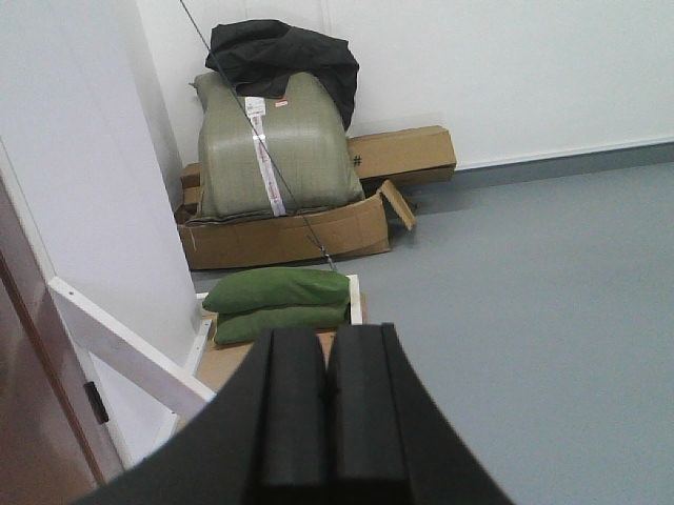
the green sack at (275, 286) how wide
Somewhere near 0.12 m.
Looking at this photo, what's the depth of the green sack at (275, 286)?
Roughly 1.62 m from the viewpoint.
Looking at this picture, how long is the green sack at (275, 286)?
0.45 m, roughly.
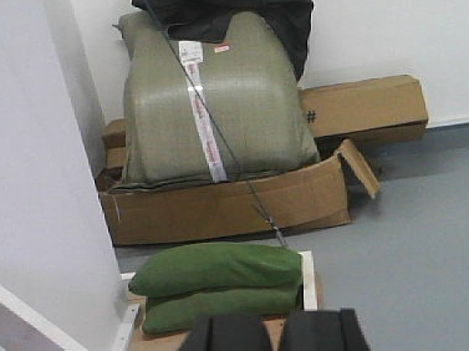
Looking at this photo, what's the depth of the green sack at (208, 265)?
Roughly 1.63 m from the viewpoint.
